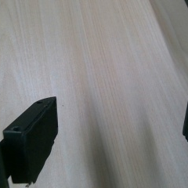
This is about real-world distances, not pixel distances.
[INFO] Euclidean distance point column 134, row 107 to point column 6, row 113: 10.8 cm.
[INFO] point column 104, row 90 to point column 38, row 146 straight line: 8.7 cm.
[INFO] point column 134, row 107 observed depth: 14.0 cm.
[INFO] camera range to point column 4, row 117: 14.7 cm.
